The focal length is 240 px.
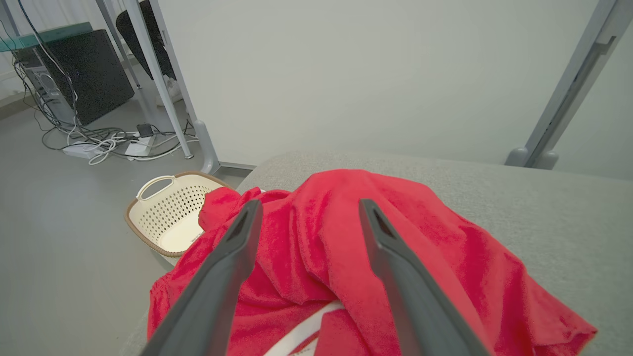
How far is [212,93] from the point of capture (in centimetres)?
71.9

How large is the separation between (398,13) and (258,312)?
600mm

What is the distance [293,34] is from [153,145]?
0.945 m

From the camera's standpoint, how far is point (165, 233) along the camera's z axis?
0.688 meters

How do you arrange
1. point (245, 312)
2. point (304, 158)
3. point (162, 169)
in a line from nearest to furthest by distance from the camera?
point (245, 312) → point (304, 158) → point (162, 169)

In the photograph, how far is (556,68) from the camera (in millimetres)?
491

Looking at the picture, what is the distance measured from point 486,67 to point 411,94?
6.41 inches

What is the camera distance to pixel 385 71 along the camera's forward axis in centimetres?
57.8

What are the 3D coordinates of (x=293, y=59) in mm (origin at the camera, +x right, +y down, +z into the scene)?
(-57, -323, 608)

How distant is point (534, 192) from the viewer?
11.57 inches

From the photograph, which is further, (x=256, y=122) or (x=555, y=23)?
(x=256, y=122)

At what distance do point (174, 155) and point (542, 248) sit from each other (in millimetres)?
1240

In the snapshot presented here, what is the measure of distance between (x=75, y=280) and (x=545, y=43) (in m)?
1.291

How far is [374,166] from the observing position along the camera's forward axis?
370 mm

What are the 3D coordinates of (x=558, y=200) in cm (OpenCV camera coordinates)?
(28.8, 1.6, 27.7)

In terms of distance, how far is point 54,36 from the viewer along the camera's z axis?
1.023 meters

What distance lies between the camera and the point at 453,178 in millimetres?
329

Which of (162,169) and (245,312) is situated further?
(162,169)

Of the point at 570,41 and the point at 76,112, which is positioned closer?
the point at 570,41

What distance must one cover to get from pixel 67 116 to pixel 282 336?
65.96 inches

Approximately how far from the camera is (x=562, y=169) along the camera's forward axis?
61.9cm

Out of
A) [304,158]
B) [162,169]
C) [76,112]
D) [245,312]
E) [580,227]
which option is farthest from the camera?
[76,112]

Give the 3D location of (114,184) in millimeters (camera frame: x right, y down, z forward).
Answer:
(-832, -15, 974)
